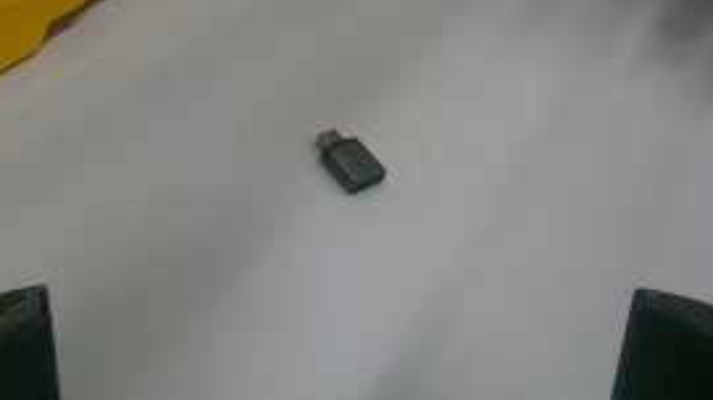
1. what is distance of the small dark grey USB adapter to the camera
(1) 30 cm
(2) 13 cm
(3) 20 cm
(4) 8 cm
(3)
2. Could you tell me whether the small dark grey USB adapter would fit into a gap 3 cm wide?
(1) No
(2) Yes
(2)
